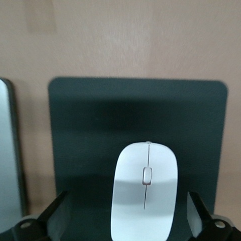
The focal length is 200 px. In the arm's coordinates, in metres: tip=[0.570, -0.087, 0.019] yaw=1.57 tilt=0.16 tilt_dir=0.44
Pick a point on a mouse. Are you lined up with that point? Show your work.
Mouse: at (144, 189)
Spot straight below the gripper: (130, 186)
Offset right in the picture ≈ 0.013 m
Offset up in the picture ≈ -0.004 m
Picture right, in the arm's axes = (cos(yaw), sin(yaw)) = (cos(1.57), sin(1.57)) = (0.001, 1.000)
Picture up, in the arm's axes = (-sin(yaw), cos(yaw)) = (-1.000, 0.001)
Move = offset right × picture right + offset up × picture up = 0.013 × (0.001, 1.000) + (-0.004) × (-1.000, 0.001) = (0.004, 0.013) m
New position = tip + move = (0.570, -0.087) + (0.004, 0.013) = (0.574, -0.074) m
Distance to move = √(0.004² + 0.013²) = 0.014 m
Lined up (within 0.02 m)? 0.014 < 0.02, so yes
